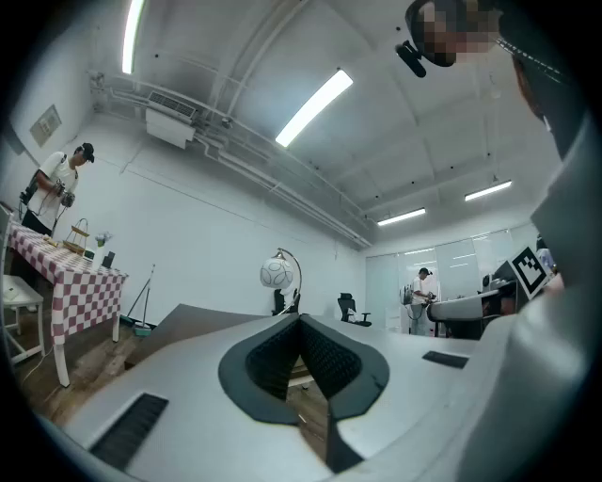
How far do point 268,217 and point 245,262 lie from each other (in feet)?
3.264

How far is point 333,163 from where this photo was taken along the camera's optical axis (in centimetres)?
283.7

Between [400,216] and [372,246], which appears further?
[372,246]

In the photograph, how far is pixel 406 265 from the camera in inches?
138.71

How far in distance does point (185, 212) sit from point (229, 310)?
1707 mm

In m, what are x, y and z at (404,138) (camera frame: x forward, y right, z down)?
(1.941, 1.937, -1.903)

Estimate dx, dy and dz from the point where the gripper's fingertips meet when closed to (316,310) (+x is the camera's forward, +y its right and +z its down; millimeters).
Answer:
(3019, 368, 1567)

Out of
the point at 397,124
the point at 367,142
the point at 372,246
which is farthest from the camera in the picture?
the point at 372,246

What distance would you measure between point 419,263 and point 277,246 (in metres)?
3.846

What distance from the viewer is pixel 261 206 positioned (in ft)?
8.979

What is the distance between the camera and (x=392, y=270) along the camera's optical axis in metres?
3.796

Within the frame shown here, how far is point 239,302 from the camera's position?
84.33 inches

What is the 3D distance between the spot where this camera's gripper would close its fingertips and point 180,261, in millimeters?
2388

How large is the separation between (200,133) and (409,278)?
18.523ft

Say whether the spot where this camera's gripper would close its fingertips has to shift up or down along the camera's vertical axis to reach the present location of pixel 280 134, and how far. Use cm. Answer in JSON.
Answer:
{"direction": "up", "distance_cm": 143.4}

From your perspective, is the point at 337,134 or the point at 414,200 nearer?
the point at 337,134

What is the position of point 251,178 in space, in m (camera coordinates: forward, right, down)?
(2.281, -0.849, -1.094)

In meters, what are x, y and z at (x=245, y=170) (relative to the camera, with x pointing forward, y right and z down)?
(2.154, -0.929, -1.182)

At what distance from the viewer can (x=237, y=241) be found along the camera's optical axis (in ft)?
7.625

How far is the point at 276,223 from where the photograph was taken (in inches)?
113.95

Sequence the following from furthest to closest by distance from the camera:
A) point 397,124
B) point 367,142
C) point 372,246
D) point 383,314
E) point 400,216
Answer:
point 372,246 > point 383,314 > point 400,216 > point 367,142 > point 397,124

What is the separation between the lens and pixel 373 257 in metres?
4.391

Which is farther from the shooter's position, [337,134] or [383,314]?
[383,314]

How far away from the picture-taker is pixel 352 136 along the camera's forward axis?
2.186 m

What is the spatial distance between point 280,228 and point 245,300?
1.566 metres

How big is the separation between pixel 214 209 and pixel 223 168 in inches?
33.82

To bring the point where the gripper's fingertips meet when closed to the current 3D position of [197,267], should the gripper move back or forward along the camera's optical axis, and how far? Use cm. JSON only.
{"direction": "forward", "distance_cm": 173.5}
